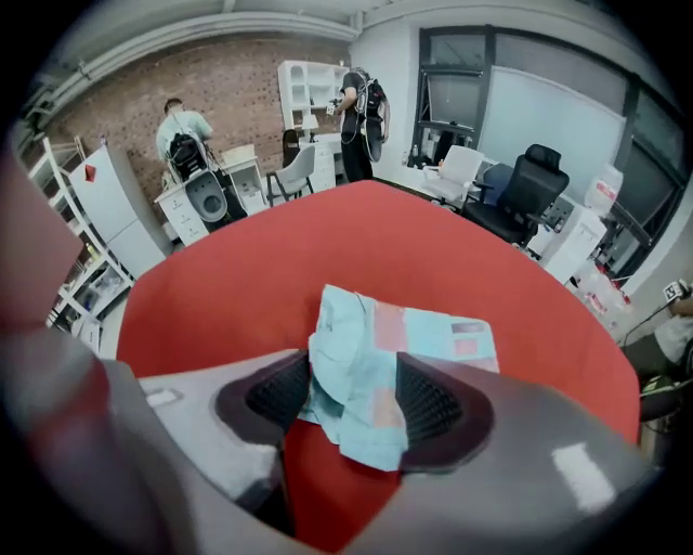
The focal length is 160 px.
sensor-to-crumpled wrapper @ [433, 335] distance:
122 millimeters
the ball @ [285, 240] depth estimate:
ball not visible
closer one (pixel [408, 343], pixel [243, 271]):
pixel [408, 343]
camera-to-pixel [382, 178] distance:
2599 millimeters
